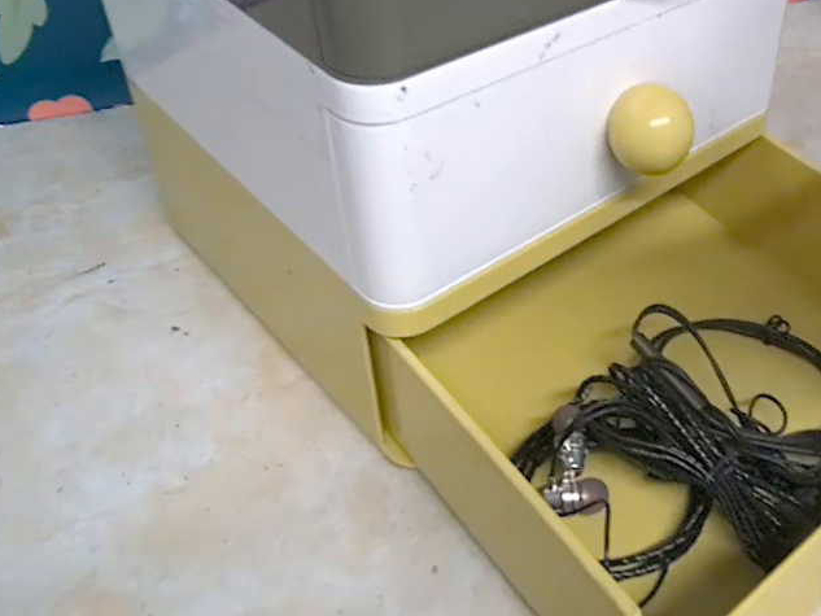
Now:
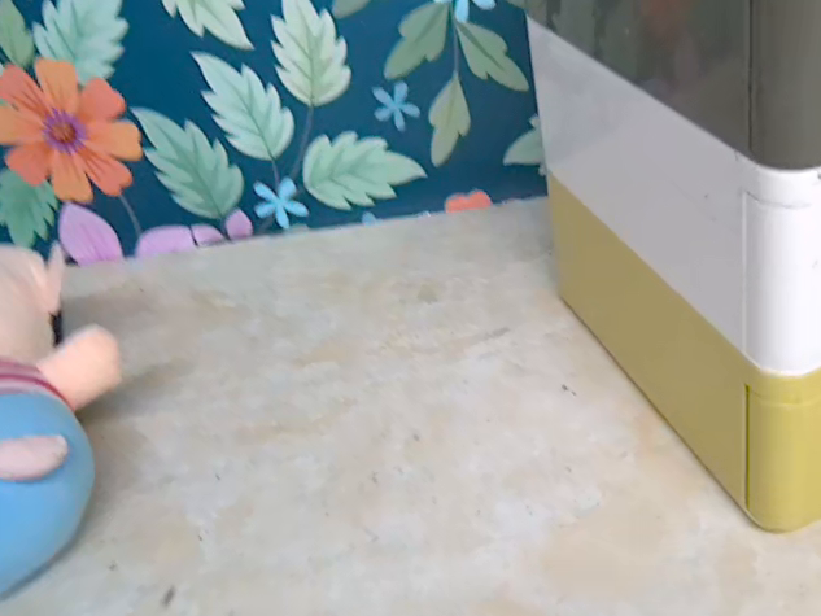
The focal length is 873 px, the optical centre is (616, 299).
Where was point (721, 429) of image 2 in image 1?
[347, 362]
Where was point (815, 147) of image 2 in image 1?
[393, 56]
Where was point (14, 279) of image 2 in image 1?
out of view
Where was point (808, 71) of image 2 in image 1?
out of view
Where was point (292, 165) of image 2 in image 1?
out of view
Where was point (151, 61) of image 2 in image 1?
out of view
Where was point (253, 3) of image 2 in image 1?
out of view
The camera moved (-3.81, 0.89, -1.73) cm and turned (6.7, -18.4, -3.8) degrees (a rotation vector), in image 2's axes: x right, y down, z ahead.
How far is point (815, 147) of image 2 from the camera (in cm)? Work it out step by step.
Match in image 1: (393, 56)
Lens distortion: small, but non-square pixels can throw off triangulation
Depth: about 24.7 cm
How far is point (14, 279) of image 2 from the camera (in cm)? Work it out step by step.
Match in image 1: out of view, so can't triangulate
Depth: about 39.9 cm
